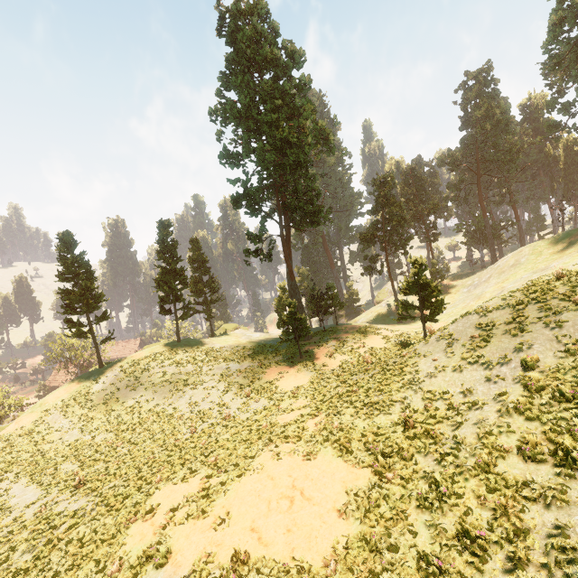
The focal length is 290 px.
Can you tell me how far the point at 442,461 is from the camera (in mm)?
9891

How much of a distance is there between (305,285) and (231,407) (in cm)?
4221

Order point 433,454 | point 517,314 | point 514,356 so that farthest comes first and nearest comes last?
1. point 517,314
2. point 514,356
3. point 433,454

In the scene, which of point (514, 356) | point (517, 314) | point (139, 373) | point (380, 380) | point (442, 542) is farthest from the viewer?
point (139, 373)

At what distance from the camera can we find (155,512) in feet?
40.4

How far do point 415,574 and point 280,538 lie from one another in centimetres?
423

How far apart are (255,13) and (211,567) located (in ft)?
154

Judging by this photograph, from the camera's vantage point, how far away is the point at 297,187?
33.4 metres

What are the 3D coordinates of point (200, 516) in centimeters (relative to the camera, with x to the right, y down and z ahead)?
(-351, 895, 1139)

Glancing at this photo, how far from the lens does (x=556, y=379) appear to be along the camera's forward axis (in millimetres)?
9852

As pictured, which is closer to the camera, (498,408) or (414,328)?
(498,408)

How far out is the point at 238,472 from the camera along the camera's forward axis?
1341 cm

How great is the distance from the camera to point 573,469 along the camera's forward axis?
7.47 m

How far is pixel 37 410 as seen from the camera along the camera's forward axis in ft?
95.4

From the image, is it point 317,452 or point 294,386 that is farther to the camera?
point 294,386

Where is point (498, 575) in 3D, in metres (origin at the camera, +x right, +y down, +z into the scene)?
(4.63, 6.35, 6.40)

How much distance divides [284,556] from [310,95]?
283 feet

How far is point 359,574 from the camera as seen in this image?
759 cm

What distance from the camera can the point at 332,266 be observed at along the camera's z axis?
7138 cm

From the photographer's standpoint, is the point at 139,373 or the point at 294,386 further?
the point at 139,373

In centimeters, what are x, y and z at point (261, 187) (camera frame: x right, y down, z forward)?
(-357, -1317, 3747)

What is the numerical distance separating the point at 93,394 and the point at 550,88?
273 feet

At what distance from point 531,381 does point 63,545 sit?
63.0 ft
